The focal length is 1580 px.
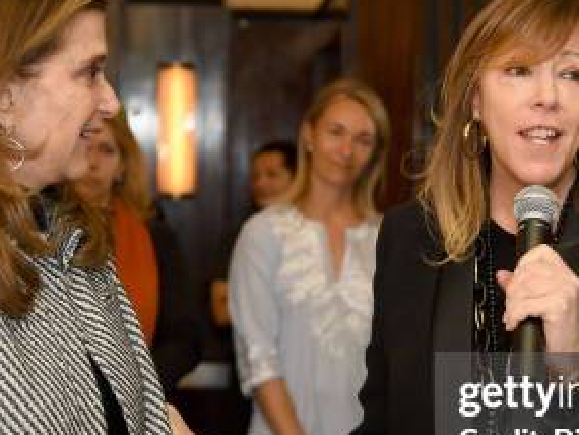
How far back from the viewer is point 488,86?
2100 millimetres

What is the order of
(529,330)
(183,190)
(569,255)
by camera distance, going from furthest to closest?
(183,190) → (569,255) → (529,330)

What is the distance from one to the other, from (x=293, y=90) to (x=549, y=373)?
25.2 feet

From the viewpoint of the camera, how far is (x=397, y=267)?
7.15ft

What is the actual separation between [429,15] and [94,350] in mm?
5520

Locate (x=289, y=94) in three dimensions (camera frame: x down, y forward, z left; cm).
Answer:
(-73, 945, 0)

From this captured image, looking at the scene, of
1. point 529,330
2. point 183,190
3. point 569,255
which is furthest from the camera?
point 183,190

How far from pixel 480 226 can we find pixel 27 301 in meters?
0.67

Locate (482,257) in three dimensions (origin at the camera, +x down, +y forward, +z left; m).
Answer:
(0.05, 2.14, -0.26)

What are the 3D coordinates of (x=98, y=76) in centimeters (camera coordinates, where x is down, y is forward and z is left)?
(-17, 194, 23)

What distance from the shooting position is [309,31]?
30.8 ft

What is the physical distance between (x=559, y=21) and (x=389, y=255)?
404 millimetres

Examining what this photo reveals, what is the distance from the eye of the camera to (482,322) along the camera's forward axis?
2.08m

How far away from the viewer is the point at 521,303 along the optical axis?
170 cm

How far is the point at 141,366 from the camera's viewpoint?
6.58ft

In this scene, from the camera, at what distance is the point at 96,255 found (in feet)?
6.41

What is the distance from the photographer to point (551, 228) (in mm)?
1978

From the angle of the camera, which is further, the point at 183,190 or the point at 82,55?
the point at 183,190

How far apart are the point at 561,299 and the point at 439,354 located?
0.37m

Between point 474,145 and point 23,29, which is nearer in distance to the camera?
point 23,29

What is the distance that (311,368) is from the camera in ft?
14.8

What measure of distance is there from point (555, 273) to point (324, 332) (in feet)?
9.25

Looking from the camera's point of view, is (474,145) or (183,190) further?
(183,190)
